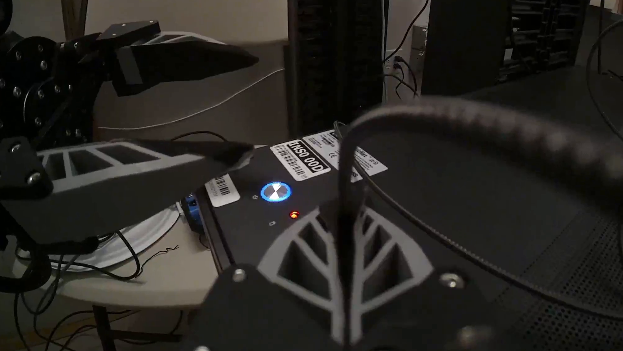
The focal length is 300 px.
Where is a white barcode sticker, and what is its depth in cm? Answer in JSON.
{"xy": [299, 158], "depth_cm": 21.2}
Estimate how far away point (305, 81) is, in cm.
100.0
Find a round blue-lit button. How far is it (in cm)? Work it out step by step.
Location: (274, 192)
Opposite edges: (260, 192), (290, 192)
Apparent size = 290 - 260 = 30 px
Physical size ≈ 1.8 cm
Depth = focal length · physical size / apparent size = 300 · 1.8 / 30 = 18.0 cm
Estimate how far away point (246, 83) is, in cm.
104.4
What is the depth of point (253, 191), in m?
0.177
